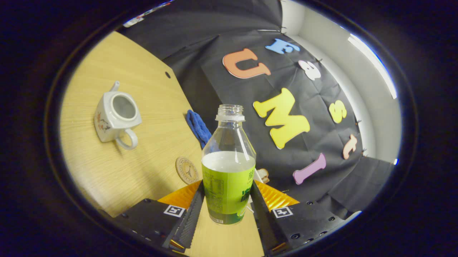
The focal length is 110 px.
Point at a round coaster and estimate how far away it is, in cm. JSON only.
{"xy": [186, 170], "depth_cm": 26.8}
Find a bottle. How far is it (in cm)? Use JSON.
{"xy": [228, 152], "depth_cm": 11.2}
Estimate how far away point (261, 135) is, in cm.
66.6
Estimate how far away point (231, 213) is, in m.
0.112
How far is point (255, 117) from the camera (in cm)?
67.3
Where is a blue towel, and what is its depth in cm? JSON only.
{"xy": [202, 134], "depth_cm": 48.5}
